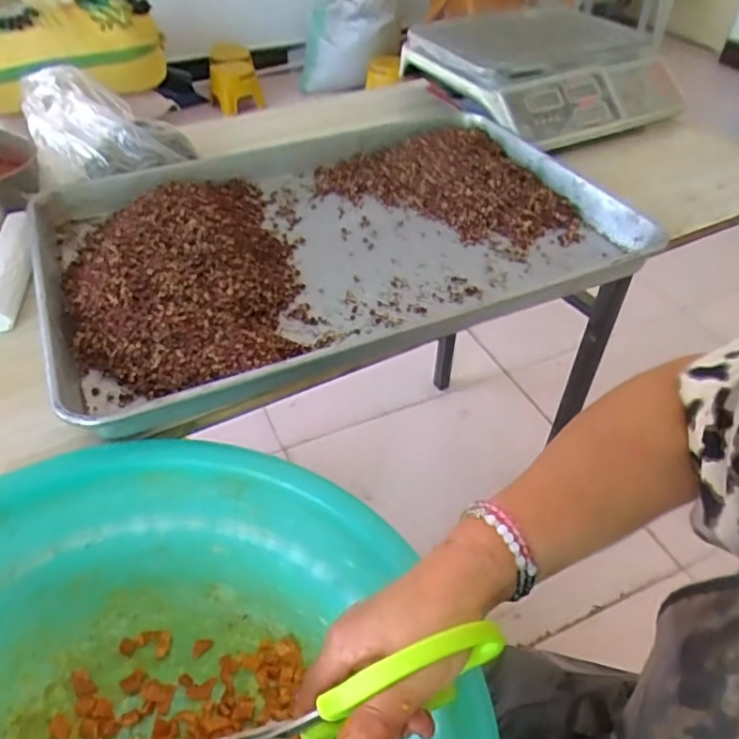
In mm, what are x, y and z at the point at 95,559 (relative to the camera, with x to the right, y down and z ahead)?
(-225, 155, 503)

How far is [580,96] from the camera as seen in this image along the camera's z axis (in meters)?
0.927

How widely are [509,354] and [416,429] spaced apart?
40.7 cm

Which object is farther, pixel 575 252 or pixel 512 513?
pixel 575 252

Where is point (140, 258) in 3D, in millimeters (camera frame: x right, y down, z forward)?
(-225, -109, 602)

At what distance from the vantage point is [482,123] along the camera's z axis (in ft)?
2.778

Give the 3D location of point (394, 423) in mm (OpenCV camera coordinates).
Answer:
(59, 128, 1462)

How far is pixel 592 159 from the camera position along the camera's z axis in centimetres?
125.9

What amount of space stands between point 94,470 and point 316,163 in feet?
1.685

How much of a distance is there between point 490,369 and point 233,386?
3.929ft

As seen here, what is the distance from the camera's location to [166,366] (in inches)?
20.52

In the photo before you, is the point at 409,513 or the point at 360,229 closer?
the point at 360,229

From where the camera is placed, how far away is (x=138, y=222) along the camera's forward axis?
63.7cm

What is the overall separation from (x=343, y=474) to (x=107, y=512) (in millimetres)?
953

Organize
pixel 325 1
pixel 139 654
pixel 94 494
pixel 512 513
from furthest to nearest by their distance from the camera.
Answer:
pixel 325 1 → pixel 139 654 → pixel 94 494 → pixel 512 513

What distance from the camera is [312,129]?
3.540ft

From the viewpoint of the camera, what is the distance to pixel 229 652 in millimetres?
540

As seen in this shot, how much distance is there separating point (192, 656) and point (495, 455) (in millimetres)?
1056

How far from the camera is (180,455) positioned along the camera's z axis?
478 mm

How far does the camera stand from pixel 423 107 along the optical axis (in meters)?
0.958

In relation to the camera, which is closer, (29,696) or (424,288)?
(29,696)

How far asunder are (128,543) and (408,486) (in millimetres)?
980

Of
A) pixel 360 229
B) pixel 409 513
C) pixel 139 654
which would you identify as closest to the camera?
pixel 139 654
